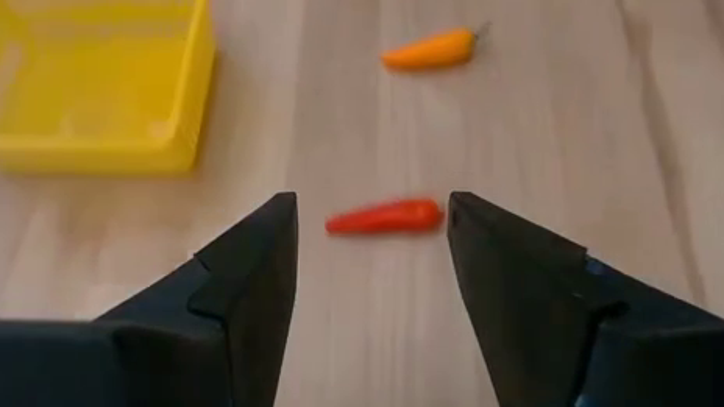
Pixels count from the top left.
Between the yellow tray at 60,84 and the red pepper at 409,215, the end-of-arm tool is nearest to the red pepper.
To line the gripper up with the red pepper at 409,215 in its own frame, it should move 2.8cm to the right and 6.3cm down.
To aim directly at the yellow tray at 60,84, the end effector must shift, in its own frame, down.
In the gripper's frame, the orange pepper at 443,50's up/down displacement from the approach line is 0.4cm up.
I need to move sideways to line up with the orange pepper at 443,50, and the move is 5.4cm to the right.
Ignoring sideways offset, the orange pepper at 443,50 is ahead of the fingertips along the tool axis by 18.6cm.
